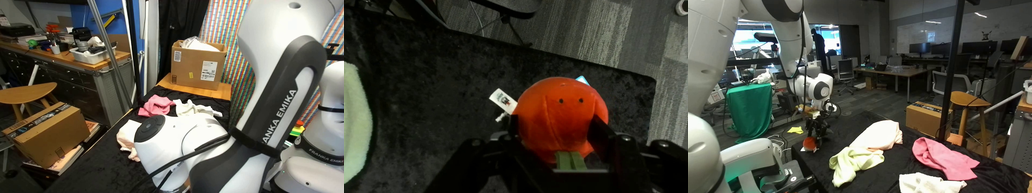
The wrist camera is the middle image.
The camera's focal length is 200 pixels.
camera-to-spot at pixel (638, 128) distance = 9.2 in
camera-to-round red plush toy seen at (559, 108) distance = 5.8 in
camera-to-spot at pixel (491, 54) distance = 8.7 in
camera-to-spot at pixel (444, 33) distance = 8.5 in
